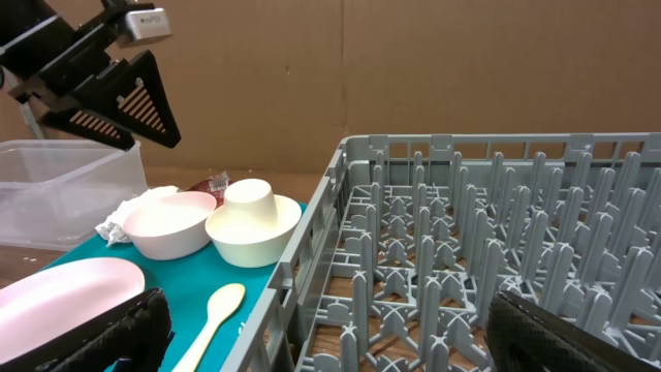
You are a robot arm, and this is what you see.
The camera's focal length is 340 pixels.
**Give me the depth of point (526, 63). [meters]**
0.502 meters

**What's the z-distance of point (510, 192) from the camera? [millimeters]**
423 millimeters

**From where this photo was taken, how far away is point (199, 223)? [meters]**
0.418 meters

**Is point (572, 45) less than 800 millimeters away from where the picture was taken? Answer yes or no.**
Yes

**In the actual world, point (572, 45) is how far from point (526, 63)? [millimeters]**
61 millimeters

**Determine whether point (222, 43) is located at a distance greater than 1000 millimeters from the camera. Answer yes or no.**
No

